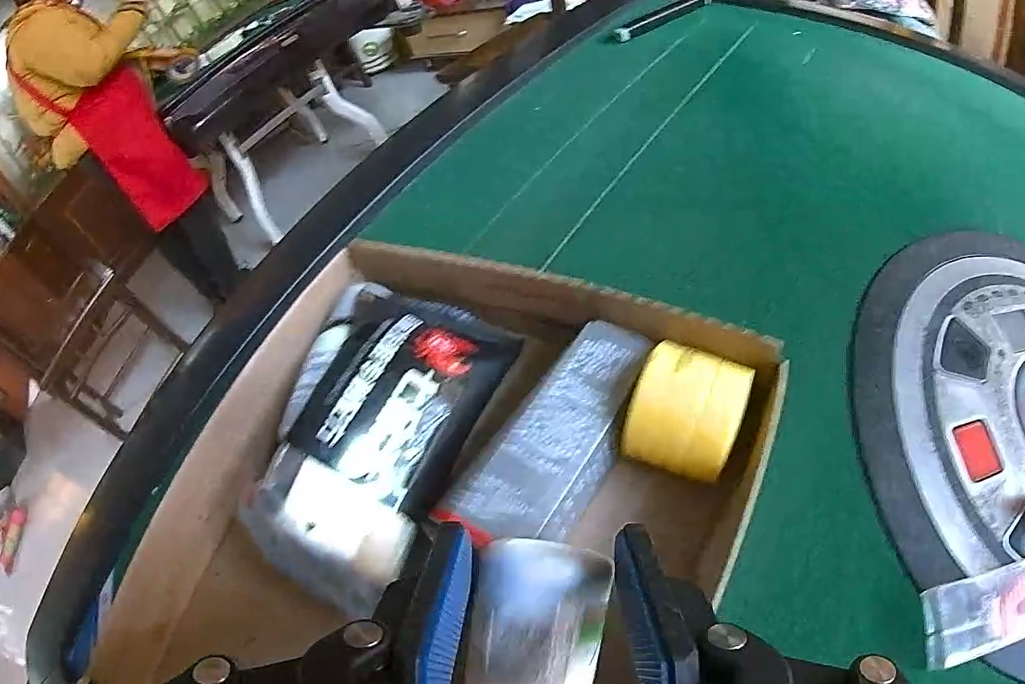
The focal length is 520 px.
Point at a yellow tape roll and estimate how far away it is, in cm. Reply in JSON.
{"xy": [686, 408], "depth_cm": 14.7}
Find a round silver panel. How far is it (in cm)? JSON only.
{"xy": [967, 429], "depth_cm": 15.3}
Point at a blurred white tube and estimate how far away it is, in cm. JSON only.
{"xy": [529, 672], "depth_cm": 11.8}
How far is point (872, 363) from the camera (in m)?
0.18
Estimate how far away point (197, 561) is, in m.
0.20
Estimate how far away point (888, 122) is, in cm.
25.3
